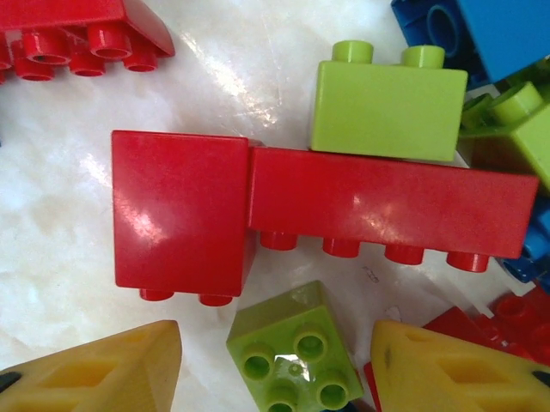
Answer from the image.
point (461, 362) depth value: 70 mm
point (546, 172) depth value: 72 mm
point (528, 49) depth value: 69 mm
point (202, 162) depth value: 77 mm
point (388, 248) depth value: 85 mm
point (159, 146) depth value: 77 mm
